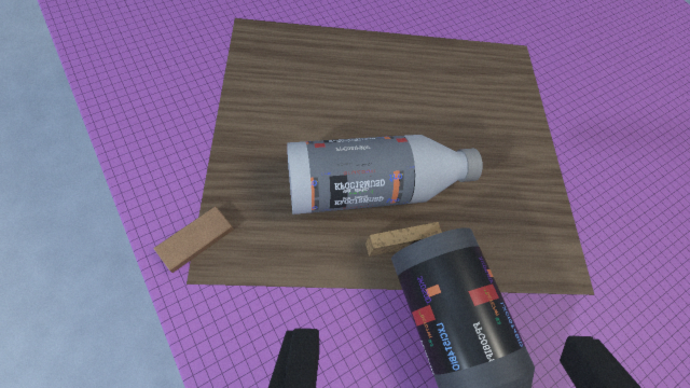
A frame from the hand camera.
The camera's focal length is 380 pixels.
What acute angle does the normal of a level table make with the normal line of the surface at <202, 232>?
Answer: around 0 deg
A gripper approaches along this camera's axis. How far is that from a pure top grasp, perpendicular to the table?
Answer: around 26 deg
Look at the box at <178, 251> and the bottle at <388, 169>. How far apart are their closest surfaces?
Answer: around 5.2 cm
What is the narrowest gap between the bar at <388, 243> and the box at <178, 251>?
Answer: around 11.5 cm
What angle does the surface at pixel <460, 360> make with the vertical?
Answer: around 48 deg
